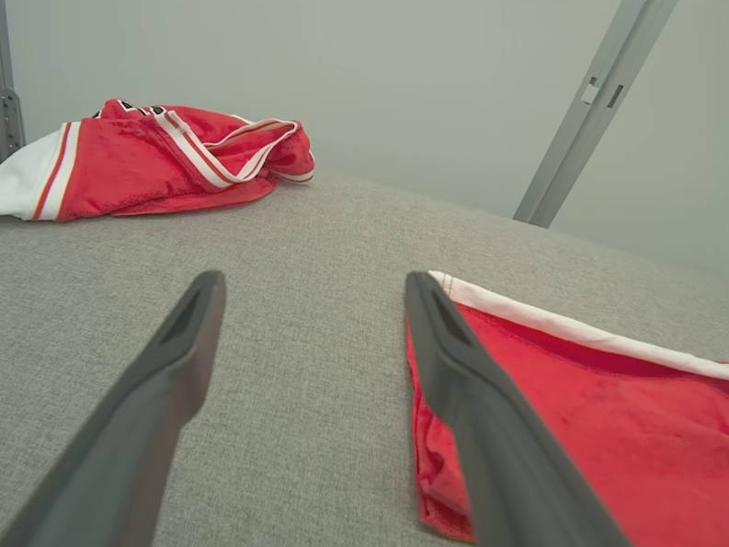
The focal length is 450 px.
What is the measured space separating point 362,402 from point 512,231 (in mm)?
293

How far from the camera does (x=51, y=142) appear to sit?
0.279 metres

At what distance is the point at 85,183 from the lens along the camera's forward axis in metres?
0.276

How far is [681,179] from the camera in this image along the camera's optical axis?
0.740 m

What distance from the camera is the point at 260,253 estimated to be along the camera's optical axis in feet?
1.001

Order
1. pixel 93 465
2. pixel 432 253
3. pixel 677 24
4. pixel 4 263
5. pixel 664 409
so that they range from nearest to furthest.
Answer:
pixel 93 465 < pixel 4 263 < pixel 664 409 < pixel 432 253 < pixel 677 24

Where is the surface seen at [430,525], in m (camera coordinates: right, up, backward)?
(0.028, -0.106, -0.195)

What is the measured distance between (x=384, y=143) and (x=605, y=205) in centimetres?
36.6

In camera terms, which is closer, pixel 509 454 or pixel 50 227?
pixel 509 454

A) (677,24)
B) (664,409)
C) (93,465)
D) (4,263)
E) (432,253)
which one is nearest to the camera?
(93,465)

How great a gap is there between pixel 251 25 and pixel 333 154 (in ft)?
0.737

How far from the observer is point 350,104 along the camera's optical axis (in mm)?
679

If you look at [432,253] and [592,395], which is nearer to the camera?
[592,395]

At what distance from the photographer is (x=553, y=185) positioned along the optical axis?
2.449ft

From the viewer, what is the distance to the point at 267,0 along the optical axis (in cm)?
60.1

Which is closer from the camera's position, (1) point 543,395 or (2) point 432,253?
(1) point 543,395

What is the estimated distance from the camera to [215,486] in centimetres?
18.0

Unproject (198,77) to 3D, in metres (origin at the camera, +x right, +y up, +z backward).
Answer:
(-0.254, 0.303, -0.654)

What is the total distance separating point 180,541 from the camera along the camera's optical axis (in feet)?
0.530

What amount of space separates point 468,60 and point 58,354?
0.638 metres

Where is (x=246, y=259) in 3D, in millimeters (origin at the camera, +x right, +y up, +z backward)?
(-79, 10, -295)

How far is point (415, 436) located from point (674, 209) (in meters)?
0.734

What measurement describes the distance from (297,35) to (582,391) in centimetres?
58.1
